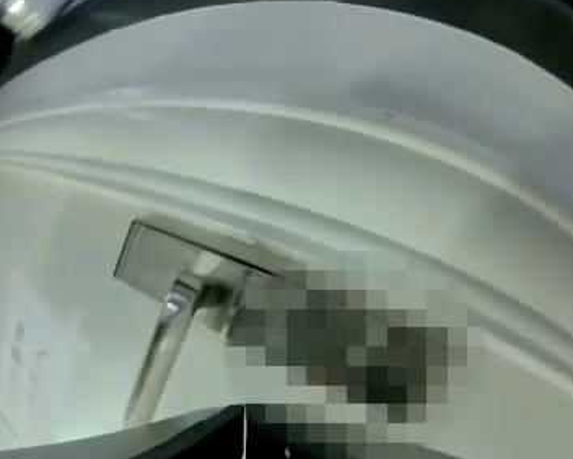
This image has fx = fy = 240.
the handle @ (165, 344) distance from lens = 5.6 inches
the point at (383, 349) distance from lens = 6.4 inches
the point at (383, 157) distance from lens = 6.6 inches
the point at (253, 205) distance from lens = 7.5 inches
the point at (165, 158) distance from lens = 8.4 inches
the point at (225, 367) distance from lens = 7.5 inches
